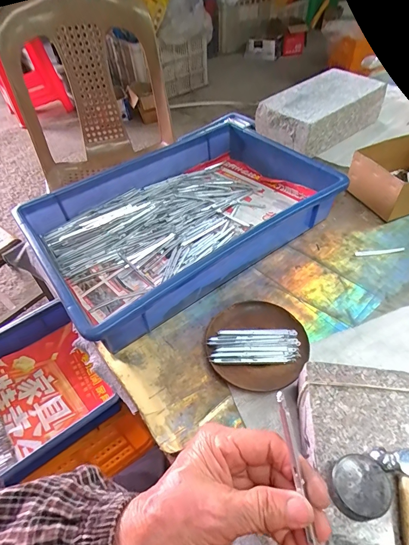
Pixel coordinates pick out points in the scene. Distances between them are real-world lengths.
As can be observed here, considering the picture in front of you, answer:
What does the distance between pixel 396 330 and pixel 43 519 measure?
386 millimetres

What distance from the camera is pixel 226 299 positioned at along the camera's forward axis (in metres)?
0.440

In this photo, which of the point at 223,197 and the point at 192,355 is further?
the point at 223,197

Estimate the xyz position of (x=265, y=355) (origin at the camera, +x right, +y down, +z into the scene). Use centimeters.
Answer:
(6.8, 9.4, 36.8)

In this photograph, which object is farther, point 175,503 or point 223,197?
point 223,197

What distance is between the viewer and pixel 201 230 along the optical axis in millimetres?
519

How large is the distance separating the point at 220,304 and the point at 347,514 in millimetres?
255

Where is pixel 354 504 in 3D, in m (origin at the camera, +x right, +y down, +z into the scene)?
(0.102, 0.158, 0.222)

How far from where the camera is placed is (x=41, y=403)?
0.635m

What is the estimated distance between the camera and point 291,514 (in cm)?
18.9

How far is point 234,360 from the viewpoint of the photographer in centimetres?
36.7

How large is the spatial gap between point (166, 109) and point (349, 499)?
940 mm

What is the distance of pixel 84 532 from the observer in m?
0.198

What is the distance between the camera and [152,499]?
0.197 m

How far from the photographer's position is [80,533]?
0.651ft

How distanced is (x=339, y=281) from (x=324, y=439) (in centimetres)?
23.7

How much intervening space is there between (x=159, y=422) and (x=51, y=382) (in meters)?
0.423

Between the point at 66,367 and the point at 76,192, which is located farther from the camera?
the point at 66,367

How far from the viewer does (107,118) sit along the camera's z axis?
904 mm

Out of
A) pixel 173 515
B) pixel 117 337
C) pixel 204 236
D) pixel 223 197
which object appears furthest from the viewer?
pixel 223 197

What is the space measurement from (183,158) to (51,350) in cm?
50.3

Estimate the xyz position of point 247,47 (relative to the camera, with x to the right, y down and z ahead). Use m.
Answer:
(0.311, -1.615, 2.344)

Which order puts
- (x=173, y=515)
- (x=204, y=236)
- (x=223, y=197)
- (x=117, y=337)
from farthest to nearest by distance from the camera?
(x=223, y=197)
(x=204, y=236)
(x=117, y=337)
(x=173, y=515)
